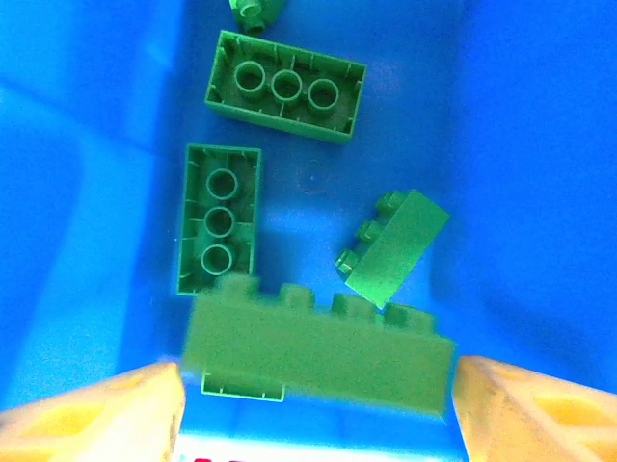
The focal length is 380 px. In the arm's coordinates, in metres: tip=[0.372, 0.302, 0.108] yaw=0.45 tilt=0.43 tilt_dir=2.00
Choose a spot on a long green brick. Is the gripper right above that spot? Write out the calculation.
Long green brick: pixel (318, 351)
Where the gripper would land: (318, 378)
Gap right in the picture ≈ 0.001 m
Gap up in the picture ≈ 0.011 m
Picture right, in the arm's axes = (cos(yaw), sin(yaw)) = (cos(0.45), sin(0.45)) = (0.900, 0.435)
Picture up, in the arm's axes = (-sin(yaw), cos(yaw)) = (-0.435, 0.900)
Move = gap right × picture right + gap up × picture up = 0.001 × (0.900, 0.435) + 0.011 × (-0.435, 0.900) = (-0.004, 0.010) m
New position = tip + move = (0.372, 0.302) + (-0.004, 0.010) = (0.368, 0.312) m
Length of the move = √((-0.004)² + 0.010²) = 0.011 m
Lined up (within 0.02 m)? 0.011 < 0.02, so yes
